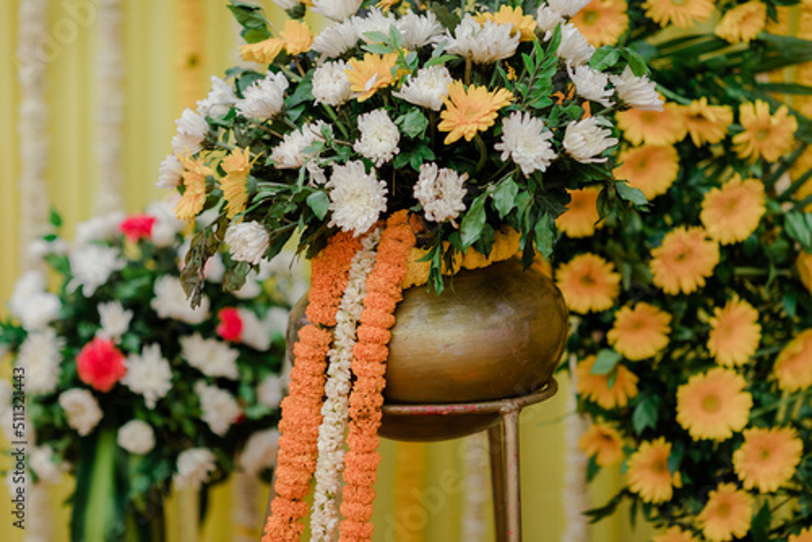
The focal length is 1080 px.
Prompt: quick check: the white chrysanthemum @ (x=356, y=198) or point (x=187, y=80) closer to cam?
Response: The white chrysanthemum @ (x=356, y=198)

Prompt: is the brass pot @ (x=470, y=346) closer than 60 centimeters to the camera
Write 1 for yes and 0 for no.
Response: 0

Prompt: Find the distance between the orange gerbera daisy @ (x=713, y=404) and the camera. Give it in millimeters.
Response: 1578 millimeters

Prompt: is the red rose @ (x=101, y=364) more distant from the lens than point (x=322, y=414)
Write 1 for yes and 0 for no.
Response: 1

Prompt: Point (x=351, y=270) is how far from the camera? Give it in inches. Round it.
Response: 50 inches

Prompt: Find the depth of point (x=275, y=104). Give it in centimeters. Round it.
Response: 127 centimeters

